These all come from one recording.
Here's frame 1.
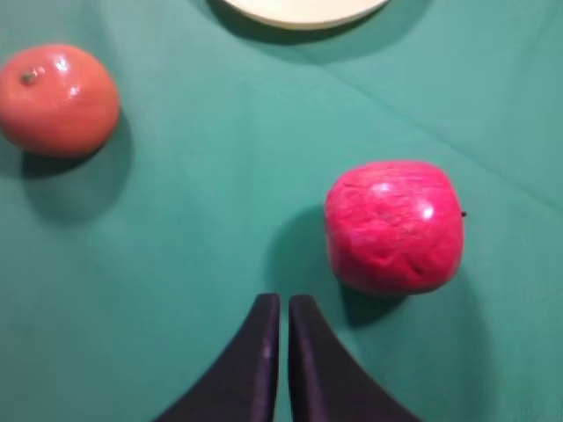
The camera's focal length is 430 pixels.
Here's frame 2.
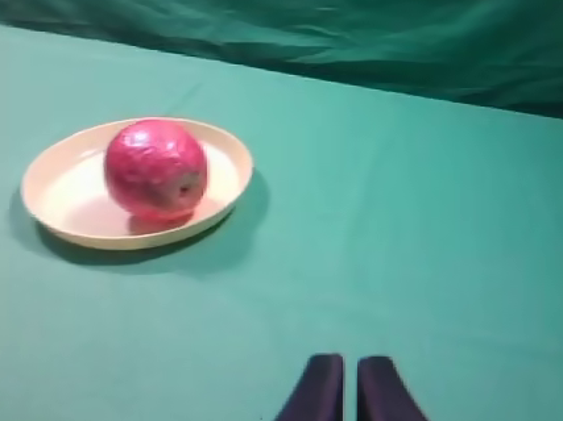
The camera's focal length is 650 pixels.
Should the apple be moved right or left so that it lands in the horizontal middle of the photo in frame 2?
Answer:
Right.
